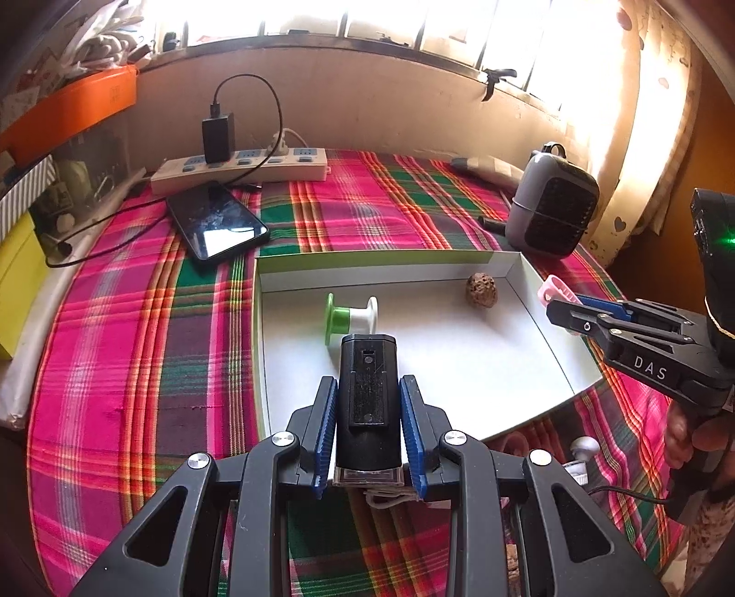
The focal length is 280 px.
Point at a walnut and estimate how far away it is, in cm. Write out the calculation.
Position in the image: (481, 287)
Edge pixels: (481, 273), (481, 306)
Size in the image = 306 - 273 = 33 px
Actual size ≈ 2.7 cm
Distance = focal length · actual size / size in the image = 280 · 2.7 / 33 = 22.9 cm
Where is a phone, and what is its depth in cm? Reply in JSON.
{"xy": [218, 228], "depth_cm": 23.9}
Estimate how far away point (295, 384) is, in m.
0.166
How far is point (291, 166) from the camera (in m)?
0.322
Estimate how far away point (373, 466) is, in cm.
9.2
